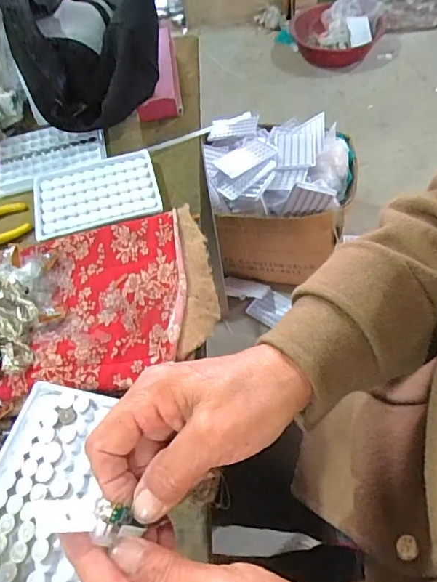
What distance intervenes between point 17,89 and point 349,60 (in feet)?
4.768

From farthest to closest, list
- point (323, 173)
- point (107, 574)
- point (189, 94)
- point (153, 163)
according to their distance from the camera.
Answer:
point (323, 173)
point (189, 94)
point (153, 163)
point (107, 574)

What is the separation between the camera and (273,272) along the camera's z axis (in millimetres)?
1153

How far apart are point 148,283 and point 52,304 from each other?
0.288 feet

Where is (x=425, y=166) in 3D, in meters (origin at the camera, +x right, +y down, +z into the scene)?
(0.636, -0.383, 1.375)

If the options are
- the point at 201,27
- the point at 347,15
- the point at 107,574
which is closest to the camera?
the point at 107,574

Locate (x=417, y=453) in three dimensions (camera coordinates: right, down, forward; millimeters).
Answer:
(148, 121, 346)

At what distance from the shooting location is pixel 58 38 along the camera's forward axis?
0.476 metres

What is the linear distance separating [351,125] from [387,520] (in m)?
1.457

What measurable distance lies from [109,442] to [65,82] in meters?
0.404

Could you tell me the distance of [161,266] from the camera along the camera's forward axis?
1.340ft

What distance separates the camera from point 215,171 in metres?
1.031

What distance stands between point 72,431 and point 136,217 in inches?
8.25

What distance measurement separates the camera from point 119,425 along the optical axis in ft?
0.771

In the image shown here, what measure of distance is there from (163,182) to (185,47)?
0.822ft

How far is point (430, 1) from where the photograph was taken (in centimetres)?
160.1

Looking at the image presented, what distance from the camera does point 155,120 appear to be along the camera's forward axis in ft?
1.766

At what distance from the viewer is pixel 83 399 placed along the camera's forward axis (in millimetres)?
343

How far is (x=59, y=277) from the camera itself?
16.42 inches

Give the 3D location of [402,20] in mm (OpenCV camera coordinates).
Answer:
(701, -1032, 1675)

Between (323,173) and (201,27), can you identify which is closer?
(323,173)

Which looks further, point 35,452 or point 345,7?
point 345,7

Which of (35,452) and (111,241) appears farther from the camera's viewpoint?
(111,241)
